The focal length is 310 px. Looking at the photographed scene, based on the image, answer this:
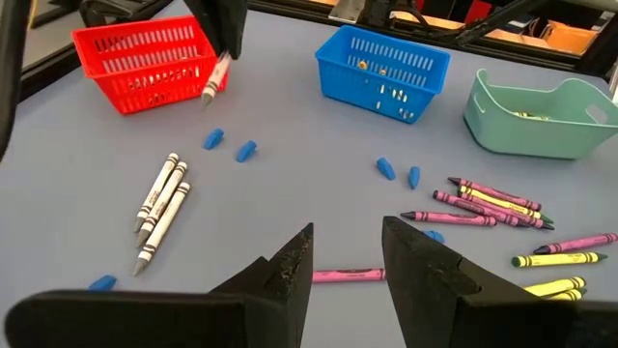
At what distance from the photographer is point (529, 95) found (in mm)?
409

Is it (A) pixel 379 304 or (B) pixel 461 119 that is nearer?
(A) pixel 379 304

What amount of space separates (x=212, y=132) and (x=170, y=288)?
0.164 metres

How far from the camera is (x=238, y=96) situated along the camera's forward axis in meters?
0.393

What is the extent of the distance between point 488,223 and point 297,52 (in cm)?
35.8

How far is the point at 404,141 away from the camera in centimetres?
36.5

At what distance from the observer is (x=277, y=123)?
36.4 centimetres

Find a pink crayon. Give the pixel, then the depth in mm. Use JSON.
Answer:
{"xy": [350, 276], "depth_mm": 240}

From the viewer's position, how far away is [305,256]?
7.8cm

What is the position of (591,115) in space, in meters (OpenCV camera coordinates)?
(0.339, -0.075, 0.375)

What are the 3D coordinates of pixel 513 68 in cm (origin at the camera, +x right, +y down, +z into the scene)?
(34.1, -18.4, 52.4)

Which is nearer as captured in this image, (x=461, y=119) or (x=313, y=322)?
(x=313, y=322)

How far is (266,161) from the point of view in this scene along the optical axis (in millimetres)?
321

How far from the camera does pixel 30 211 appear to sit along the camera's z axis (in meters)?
0.256

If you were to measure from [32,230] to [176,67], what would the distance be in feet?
0.651

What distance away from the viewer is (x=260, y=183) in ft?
0.988

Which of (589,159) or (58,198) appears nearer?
(58,198)

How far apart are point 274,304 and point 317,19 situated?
58.9 centimetres
